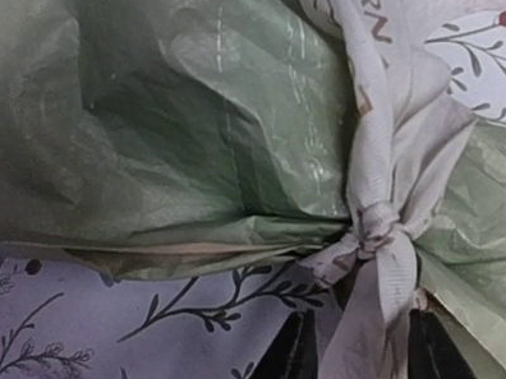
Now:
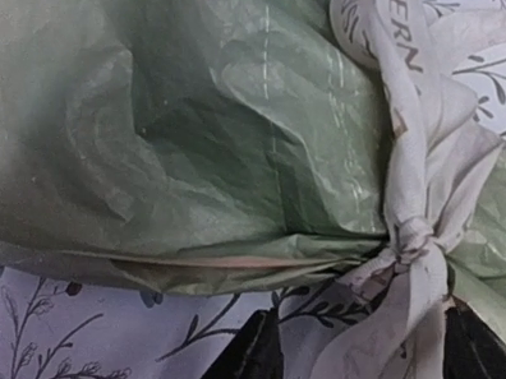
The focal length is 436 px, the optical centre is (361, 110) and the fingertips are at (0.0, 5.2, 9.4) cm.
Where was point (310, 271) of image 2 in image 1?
[269, 255]
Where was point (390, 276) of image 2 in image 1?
[353, 262]
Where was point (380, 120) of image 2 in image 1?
[344, 94]
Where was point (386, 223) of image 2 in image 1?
[349, 207]
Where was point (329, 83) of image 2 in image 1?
[288, 55]
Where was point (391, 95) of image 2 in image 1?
[355, 69]
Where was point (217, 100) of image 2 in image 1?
[167, 73]
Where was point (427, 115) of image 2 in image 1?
[395, 90]
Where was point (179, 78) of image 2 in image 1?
[127, 50]
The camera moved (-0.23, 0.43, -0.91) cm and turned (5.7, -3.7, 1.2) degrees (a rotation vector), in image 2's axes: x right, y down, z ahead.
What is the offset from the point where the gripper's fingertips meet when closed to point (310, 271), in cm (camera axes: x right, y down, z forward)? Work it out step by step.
In image 1: (269, 255)
Lens distortion: small
Corrected for the turn = (269, 255) rotated by (-5.7, 3.7, -1.2) degrees = (299, 305)
Shift in y = 305 - 271 = 34 px
Pixels from centre = 305 - 110 = 195 px
Depth = (focal length × move down - pixels from centre × move ahead) / shift = (436 × 0.43 - 195 × (-0.91)) / 34 = (187.48 - (-177.45)) / 34 = 364.93 / 34 = 10.7 cm
Right of the camera ≈ -1.3 cm
Down from the camera ≈ 4.2 cm
Offset = (right, down, depth) - fingertips = (-1.3, 4.2, 10.7) - (0.0, 5.2, 9.4) = (-1.3, -1.0, 1.3) cm
Would the fingertips close on that exact spot? no
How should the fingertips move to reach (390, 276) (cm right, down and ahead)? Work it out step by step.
In image 1: (353, 262)
Lens distortion: small
Corrected for the turn = (353, 262) rotated by (-5.7, 3.7, -1.2) degrees = (385, 313)
Shift in y = 313 - 276 = 37 px
Pixels from centre = 313 - 110 = 203 px
Depth = (focal length × move down - pixels from centre × move ahead) / shift = (436 × 0.43 - 203 × (-0.91)) / 37 = (187.48 - (-184.73)) / 37 = 372.21 / 37 = 10.1 cm
Right of the camera ≈ 0.7 cm
Down from the camera ≈ 4.1 cm
Offset = (right, down, depth) - fingertips = (0.7, 4.1, 10.1) - (0.0, 5.2, 9.4) = (0.7, -1.1, 0.7) cm
Would the fingertips close on that exact spot? maybe
